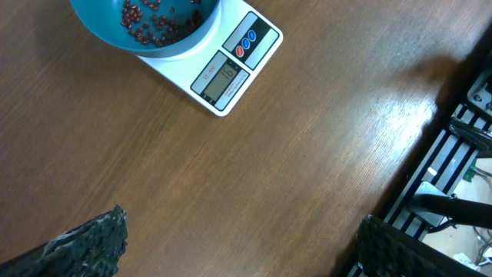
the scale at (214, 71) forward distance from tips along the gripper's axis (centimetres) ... 27.9
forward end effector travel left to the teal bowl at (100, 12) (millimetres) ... 260
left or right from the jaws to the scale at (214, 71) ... left
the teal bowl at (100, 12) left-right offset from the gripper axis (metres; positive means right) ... -0.175
